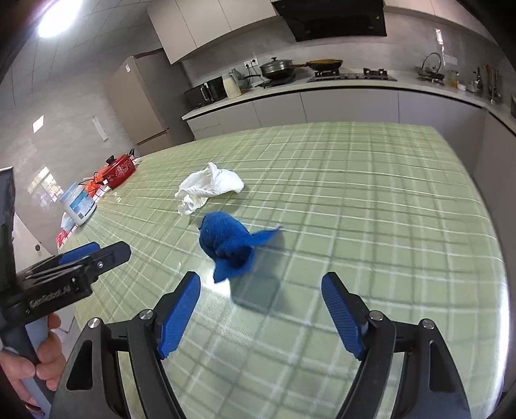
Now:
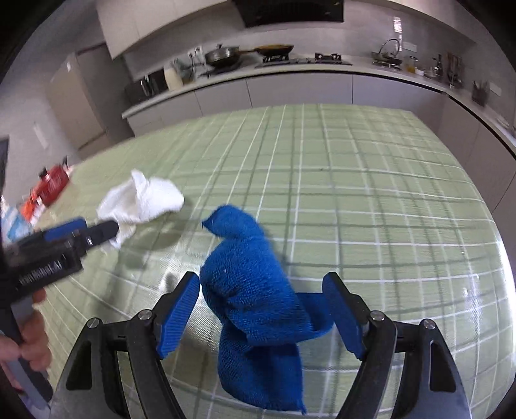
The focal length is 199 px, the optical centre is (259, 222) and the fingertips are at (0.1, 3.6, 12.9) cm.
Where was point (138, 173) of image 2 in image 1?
[213, 164]
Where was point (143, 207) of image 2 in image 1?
[216, 185]
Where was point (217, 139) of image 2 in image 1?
[270, 146]
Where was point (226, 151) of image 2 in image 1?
[276, 156]
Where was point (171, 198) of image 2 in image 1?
[235, 183]
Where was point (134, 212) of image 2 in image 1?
[209, 188]
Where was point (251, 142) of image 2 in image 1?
[295, 150]
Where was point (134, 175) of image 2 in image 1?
[211, 165]
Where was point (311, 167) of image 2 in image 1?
[333, 170]
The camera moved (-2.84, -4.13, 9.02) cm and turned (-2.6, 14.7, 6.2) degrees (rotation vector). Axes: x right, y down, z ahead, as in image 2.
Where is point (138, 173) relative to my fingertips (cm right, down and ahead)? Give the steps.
Match in image 1: (213, 164)
Lens distortion: too large to triangulate
Depth ~ 17.6 cm
Right of the camera ~ -12.7 cm
Down from the camera ~ -5.1 cm
From the fingertips = (right, down, depth) - fingertips = (-12.7, -5.1, 17.6) - (0.1, 3.6, 12.9) = (-12.8, -8.7, 4.7) cm
If I closed now, would that point be between the fingertips? no
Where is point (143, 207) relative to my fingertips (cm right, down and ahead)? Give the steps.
Match in image 1: (216, 185)
Lens distortion: large, but it has little effect on this depth
Corrected for the turn = (216, 185) rotated by (2.6, -14.7, -6.2) degrees = (153, 180)
Parallax in y = 180 - 207 = -27 px
Pixels from centre = 180 - 222 = -42 px
Depth = (focal length * move down - pixels from centre * move ahead) / parallax = (199 * (-4.13) - (-42) * 9.02) / (-27) = (-821.87 - (-378.84)) / (-27) = -443.03 / (-27) = 16.4 cm
Right of the camera ~ -10.9 cm
Down from the camera ~ -1.4 cm
From the fingertips = (right, down, depth) - fingertips = (-10.9, -1.4, 16.4) - (0.1, 3.6, 12.9) = (-11.0, -5.0, 3.5) cm
If I closed now, would that point be between the fingertips? no
